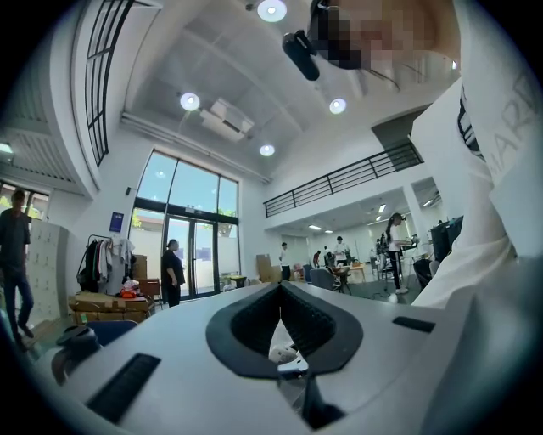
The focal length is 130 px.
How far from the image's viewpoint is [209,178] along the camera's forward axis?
15.132ft

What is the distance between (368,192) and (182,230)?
591.2cm

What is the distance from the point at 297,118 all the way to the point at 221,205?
4882 mm

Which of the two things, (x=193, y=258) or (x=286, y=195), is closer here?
(x=193, y=258)

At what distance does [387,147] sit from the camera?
3.373m

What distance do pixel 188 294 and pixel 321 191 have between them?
5.606 metres

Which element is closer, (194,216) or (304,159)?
(194,216)

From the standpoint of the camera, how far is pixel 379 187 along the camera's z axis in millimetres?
3294

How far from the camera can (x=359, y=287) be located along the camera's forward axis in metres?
3.170

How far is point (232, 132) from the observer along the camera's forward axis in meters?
3.963

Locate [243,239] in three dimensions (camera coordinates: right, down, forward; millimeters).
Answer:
(-1166, 823, 4700)

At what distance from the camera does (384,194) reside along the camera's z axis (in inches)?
135.30

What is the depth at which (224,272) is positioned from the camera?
4062 millimetres

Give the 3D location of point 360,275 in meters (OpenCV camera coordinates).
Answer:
(3.381, 2.324, 4.297)

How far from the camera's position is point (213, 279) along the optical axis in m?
3.717

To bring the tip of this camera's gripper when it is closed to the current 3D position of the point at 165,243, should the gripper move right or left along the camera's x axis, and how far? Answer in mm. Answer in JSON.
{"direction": "left", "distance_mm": 3091}

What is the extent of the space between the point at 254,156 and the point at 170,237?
5252mm

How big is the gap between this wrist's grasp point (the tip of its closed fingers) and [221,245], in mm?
4679

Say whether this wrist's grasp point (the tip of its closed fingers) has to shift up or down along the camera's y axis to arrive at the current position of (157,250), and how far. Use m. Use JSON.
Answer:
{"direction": "down", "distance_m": 0.841}

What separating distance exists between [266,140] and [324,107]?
9.658 ft

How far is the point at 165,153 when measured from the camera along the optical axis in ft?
10.762

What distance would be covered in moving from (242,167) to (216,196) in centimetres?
168.9

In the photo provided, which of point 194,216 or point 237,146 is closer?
point 194,216

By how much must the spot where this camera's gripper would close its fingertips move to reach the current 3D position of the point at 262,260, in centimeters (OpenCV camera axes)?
(-49.1, 163.0, 473.0)

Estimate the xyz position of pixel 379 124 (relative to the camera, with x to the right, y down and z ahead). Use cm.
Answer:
(405.9, -360.6, 348.1)
